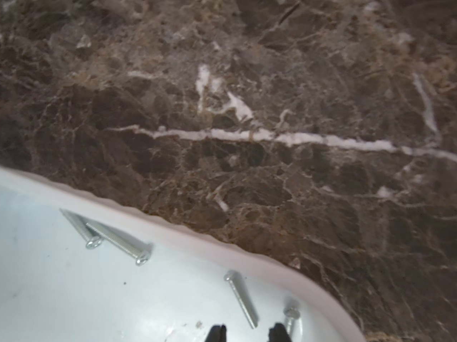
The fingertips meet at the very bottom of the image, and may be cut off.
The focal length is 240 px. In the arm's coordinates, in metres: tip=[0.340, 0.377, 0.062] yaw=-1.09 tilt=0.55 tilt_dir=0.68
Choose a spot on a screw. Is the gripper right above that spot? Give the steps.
Screw: at (140, 254)
Spot straight below the gripper: (253, 301)
Offset right in the image ≈ -0.070 m
Offset up in the image ≈ 0.024 m
Image right, in the arm's axes = (cos(yaw), sin(yaw)) = (cos(-1.09), sin(-1.09)) = (0.462, -0.887)
Image up, in the arm's axes = (-sin(yaw), cos(yaw)) = (0.887, 0.462)
Move = offset right × image right + offset up × image up = -0.070 × (0.462, -0.887) + 0.024 × (0.887, 0.462) = (-0.011, 0.073) m
Target = tip + move = (0.340, 0.377) + (-0.011, 0.073) = (0.329, 0.450) m
Length of the move = √((-0.011)² + 0.073²) = 0.074 m
Lined up (within 0.02 m)? 0.074 ≥ 0.02, so no
